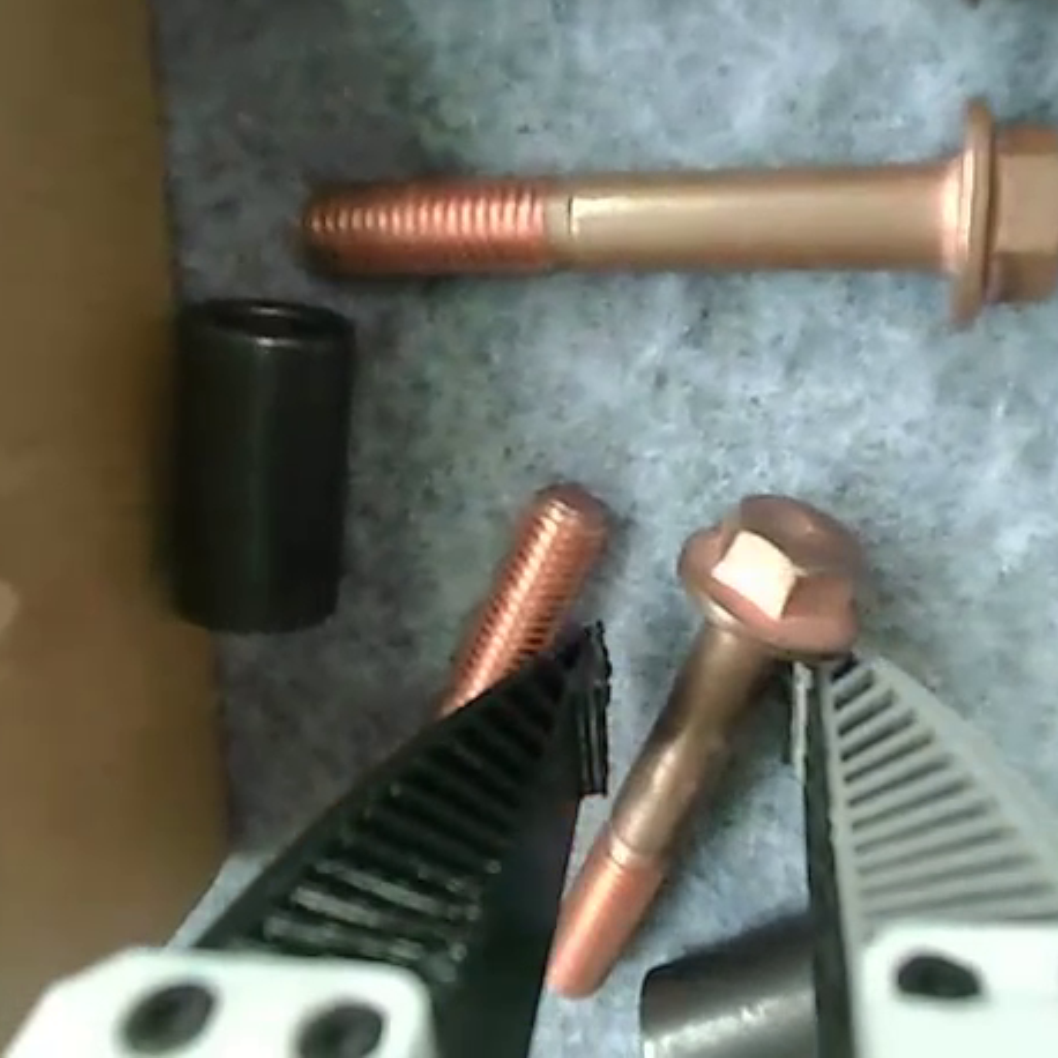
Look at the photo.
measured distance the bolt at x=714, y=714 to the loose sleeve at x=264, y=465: 2.2 inches
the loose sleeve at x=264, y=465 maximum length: 1.5 inches
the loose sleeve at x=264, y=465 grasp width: 0.8 inches
